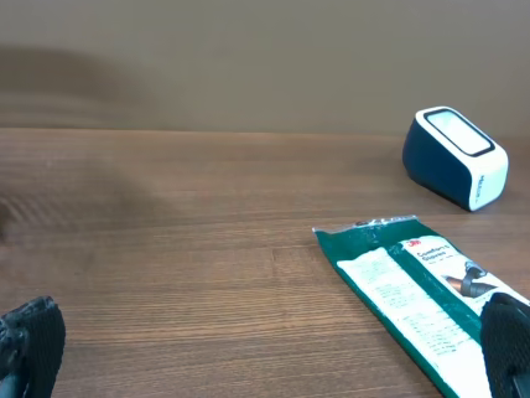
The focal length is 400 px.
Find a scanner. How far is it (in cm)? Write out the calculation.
Pixel: (456, 155)
Opposite edges: (409, 131), (505, 185)
Size in pixels = sqrt((505 - 409)^2 + (185 - 131)^2) = 110 px
Actual size: about 13.6 cm
Distance from the camera = focal length * actual size / size in pixels = 400 * 13.6 / 110 = 49.5 cm
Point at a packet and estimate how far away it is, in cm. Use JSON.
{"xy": [420, 293], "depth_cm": 33.7}
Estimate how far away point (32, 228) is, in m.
0.387
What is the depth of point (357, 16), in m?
0.577
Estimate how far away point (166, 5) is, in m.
0.533
